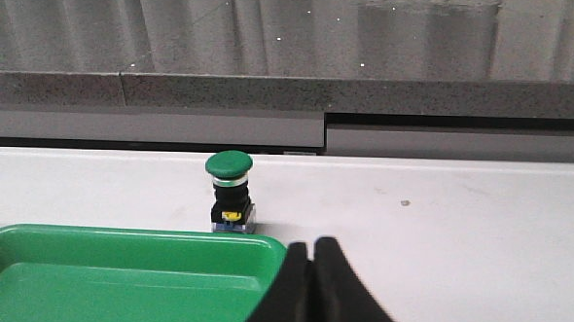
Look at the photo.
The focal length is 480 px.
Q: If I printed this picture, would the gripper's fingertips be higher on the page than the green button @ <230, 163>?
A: no
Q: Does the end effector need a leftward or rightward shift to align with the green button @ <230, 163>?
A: left
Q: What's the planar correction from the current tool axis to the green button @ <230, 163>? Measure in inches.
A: 2.7 left; 3.1 down
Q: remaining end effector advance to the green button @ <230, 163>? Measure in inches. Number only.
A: 10.2
